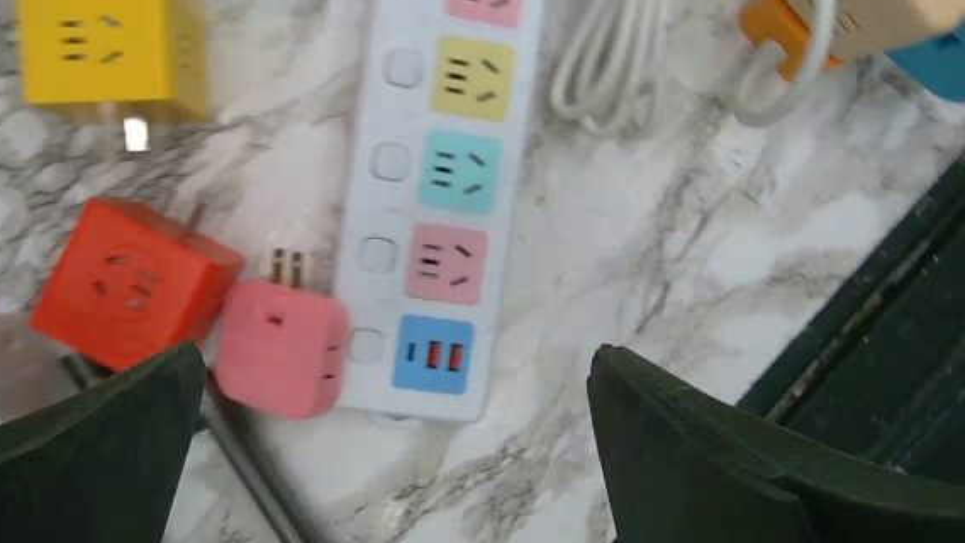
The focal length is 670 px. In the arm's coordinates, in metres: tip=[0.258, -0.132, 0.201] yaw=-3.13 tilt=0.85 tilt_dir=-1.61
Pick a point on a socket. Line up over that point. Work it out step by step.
Socket: pixel (446, 263)
Going straight down, the gripper lands at: (394, 311)
Offset right in the picture ~ 0.024 m
Offset up in the picture ~ 0.021 m
Picture right, in the arm's axes = (cos(yaw), sin(yaw)) = (cos(-3.13), sin(-3.13)) = (-1.000, -0.012)
Picture up, in the arm's axes = (-sin(yaw), cos(yaw)) = (0.012, -1.000)
Move = offset right * picture right + offset up * picture up = 0.024 * (-1.000, -0.012) + 0.021 * (0.012, -1.000) = (-0.024, -0.021) m
Target = tip + move = (0.258, -0.132) + (-0.024, -0.021) = (0.234, -0.153) m
Length of the move = sqrt((-0.024)**2 + (-0.021)**2) = 0.032 m
Lined up already (within 0.02 m)? 0.032 >= 0.02, so no
